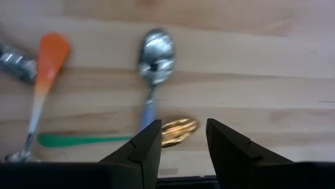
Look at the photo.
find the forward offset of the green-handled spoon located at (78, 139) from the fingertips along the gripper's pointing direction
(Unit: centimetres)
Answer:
8.5
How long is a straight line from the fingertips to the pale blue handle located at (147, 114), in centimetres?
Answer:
10.2
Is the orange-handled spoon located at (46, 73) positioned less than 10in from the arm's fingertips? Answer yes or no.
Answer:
yes
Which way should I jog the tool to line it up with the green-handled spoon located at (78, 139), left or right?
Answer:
left
